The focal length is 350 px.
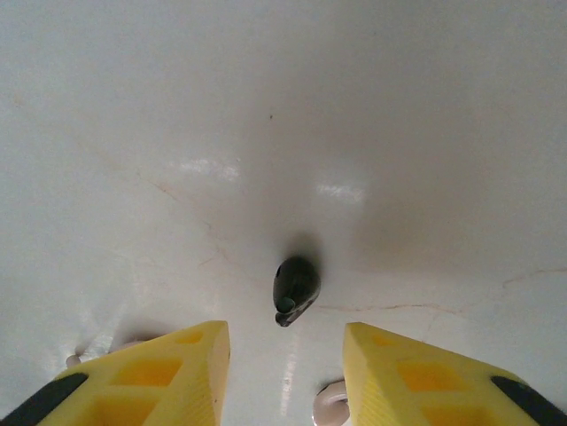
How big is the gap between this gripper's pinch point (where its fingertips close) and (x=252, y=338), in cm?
4.6

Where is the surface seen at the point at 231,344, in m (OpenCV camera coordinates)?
(-0.020, 0.054, 0.140)

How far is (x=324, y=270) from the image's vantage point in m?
0.106

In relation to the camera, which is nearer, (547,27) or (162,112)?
(547,27)

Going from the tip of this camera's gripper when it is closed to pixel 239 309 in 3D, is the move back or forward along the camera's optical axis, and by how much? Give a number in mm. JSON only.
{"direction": "forward", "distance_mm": 32}

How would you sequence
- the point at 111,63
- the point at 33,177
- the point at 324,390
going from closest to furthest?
1. the point at 111,63
2. the point at 33,177
3. the point at 324,390

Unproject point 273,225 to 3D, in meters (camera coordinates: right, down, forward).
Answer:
(-0.002, 0.004, 0.100)

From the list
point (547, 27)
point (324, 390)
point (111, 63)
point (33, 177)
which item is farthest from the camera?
point (324, 390)

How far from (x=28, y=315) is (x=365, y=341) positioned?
0.163 m

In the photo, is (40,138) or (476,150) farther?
(40,138)

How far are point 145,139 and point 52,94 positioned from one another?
26 millimetres

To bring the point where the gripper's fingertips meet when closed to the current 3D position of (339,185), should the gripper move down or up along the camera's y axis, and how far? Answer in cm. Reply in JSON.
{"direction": "up", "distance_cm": 4.1}

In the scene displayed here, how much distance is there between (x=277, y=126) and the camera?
0.082 meters

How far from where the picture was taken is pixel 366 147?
8.1 centimetres

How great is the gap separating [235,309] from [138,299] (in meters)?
0.040

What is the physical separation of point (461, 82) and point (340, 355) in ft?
0.331

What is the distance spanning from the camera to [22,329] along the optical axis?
17.3cm

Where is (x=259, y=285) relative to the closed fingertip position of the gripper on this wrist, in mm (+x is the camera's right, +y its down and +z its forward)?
(-9, -10, 22)

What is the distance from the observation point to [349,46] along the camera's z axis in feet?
0.226

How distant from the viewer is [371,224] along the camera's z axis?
0.304ft

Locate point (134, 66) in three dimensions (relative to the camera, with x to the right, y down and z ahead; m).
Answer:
(-0.034, -0.034, 0.080)

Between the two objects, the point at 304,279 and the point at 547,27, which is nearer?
the point at 547,27

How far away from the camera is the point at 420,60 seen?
0.068m

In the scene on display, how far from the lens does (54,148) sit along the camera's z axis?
0.100 m

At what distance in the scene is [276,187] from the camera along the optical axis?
92 mm

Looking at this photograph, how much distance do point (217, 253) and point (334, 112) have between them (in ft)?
0.192
